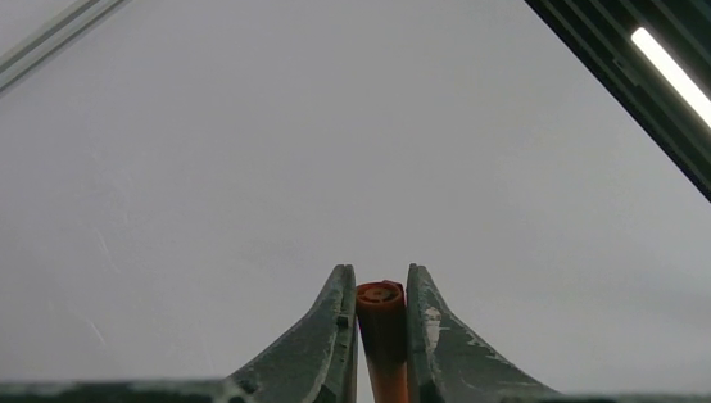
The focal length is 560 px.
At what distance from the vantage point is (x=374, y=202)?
2.506ft

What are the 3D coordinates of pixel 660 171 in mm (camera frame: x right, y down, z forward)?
(428, -42, 748)

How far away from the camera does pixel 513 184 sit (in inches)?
29.77

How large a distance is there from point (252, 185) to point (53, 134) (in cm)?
29.1

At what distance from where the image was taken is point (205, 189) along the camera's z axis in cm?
78.0

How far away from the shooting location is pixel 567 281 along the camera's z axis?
0.733m

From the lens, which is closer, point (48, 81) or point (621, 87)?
point (48, 81)

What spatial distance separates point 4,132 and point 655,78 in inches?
95.86

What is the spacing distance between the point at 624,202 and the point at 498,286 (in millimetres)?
213

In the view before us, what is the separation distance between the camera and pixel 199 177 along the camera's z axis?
78.2cm

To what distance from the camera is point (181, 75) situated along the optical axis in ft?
2.643

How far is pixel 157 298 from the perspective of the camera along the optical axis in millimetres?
761

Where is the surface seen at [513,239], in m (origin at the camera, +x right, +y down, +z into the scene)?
(0.217, 0.052, 0.745)

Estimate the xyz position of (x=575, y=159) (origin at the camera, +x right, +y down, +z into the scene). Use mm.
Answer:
(308, -58, 757)

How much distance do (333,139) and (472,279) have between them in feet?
0.894

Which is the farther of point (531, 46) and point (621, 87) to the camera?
point (621, 87)

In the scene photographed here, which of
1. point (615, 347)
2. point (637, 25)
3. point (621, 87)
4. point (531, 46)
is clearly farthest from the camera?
point (621, 87)

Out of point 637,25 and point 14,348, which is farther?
point 637,25

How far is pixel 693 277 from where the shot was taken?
28.54 inches

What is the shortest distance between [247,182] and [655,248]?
1.869 ft

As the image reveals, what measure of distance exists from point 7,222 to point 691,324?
0.945 meters

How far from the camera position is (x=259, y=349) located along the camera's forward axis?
29.30 inches

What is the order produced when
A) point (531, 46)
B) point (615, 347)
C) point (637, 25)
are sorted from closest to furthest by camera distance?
point (615, 347) → point (531, 46) → point (637, 25)
